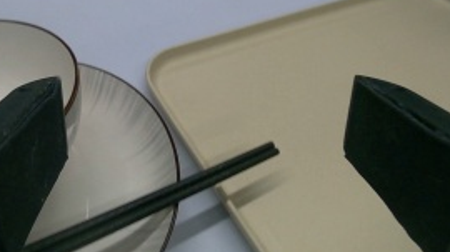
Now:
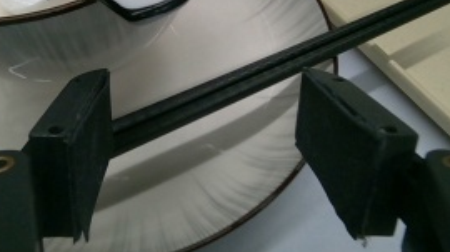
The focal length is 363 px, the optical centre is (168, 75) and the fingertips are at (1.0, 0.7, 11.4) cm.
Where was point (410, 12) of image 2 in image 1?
[239, 166]
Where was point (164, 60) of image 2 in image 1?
[57, 193]
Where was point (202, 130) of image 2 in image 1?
out of view
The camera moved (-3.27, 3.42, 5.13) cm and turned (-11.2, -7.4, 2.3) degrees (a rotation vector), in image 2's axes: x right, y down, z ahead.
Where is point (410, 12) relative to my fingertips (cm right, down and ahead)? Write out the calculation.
Same point in image 1: (239, 166)
Lens distortion: small
Without the rotation = (239, 166) rotated by (11.2, 7.4, -2.3) degrees = (289, 91)
Disparity in x = 289 - 410 = -121 px
Pixels from centre = 289 - 168 = 121 px
Depth = (focal length * move right - pixels from centre * move ahead) / disparity = (363 * (-3.27) - 121 * 5.13) / (-121) = (-1187.01 - 620.73) / (-121) = -1807.74 / (-121) = 14.9 cm
Right of the camera = (x - centre x) * depth / focal length = (410 - 168) * 14.9 / 363 = 9.9 cm
Down from the camera = (y - centre y) * depth / focal length = (12 - 75) * 14.9 / 363 = -2.6 cm
Offset = (right, down, depth) - fingertips = (9.9, -2.6, 14.9) - (1.0, 0.7, 11.4) = (8.9, -3.3, 3.5) cm
Between the fingers? no
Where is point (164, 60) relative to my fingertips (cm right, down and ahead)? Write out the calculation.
Same point in image 1: (57, 193)
Lens distortion: small
Without the rotation = (57, 193) rotated by (11.2, 7.4, -2.3) degrees = (113, 119)
Disparity in y = 119 - 60 = 59 px
Pixels from centre = 119 - 75 = 44 px
Depth = (focal length * move down - pixels from centre * move ahead) / disparity = (363 * 3.42 - 44 * 5.13) / 59 = (1241.46 - 225.72) / 59 = 1015.74 / 59 = 17.2 cm
Right of the camera = (x - centre x) * depth / focal length = (164 - 168) * 17.2 / 363 = -0.2 cm
Down from the camera = (y - centre y) * depth / focal length = (60 - 75) * 17.2 / 363 = -0.7 cm
Offset = (right, down, depth) - fingertips = (-0.2, -0.7, 17.2) - (1.0, 0.7, 11.4) = (-1.2, -1.4, 5.8) cm
Between the fingers? no
